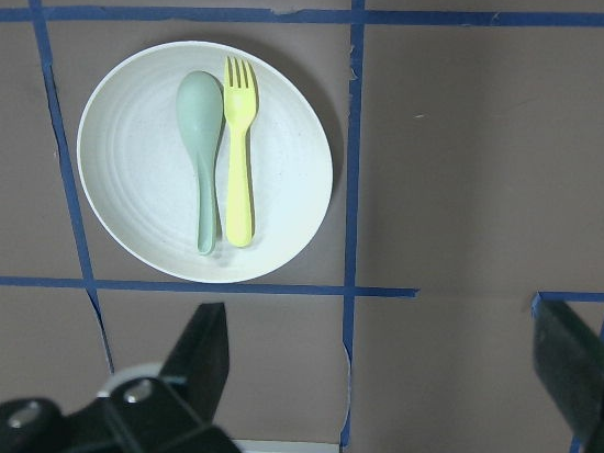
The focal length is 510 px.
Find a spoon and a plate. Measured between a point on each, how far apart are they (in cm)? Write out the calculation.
Spoon: at (202, 146), depth ≈ 39.4 cm
Plate: at (136, 167), depth ≈ 41.6 cm
Difference in the image plane ≈ 6.2 cm
Depth difference = 41.6 - 39.4 = 2.2 cm
Distance = sqrt(difference in the image plane^2 + depth difference^2) = sqrt(6.2^2 + 2.2^2) = 6.6 cm
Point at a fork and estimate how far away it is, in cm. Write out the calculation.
Position in the image: (237, 167)
Opposite edges: (241, 58), (241, 247)
Span in the image = 247 - 58 = 189 px
Real span ≈ 15.4 cm
Distance from the camera = focal length * real span / span in the image = 510 * 15.4 / 189 = 41.6 cm
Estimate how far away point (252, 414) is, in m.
0.525
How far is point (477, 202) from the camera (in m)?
0.427
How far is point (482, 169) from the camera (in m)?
0.415
